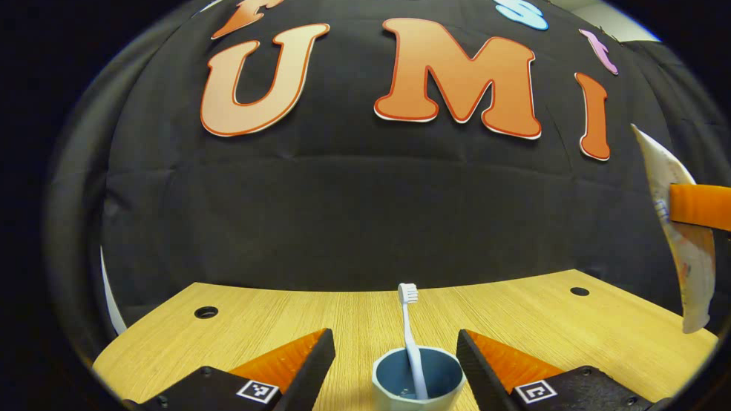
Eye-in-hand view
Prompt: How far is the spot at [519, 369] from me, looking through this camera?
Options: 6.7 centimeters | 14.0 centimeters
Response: 6.7 centimeters

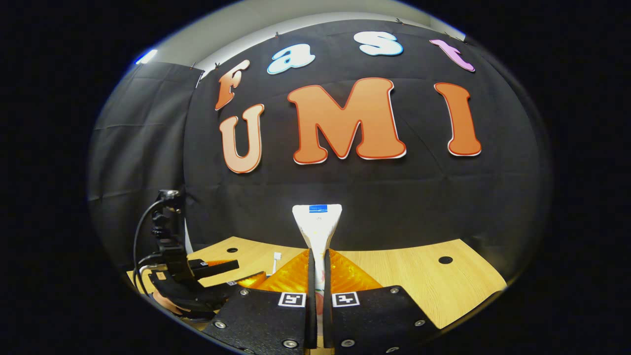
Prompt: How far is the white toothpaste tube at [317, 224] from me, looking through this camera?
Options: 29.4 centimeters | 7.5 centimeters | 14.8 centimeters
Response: 14.8 centimeters

